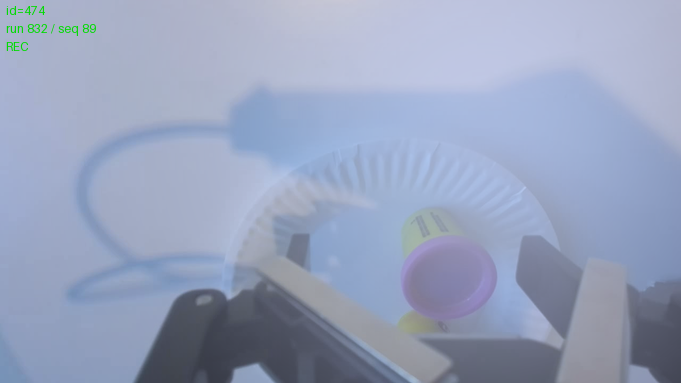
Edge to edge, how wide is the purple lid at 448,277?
50mm
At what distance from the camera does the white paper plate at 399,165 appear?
228mm
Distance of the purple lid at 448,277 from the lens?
212mm
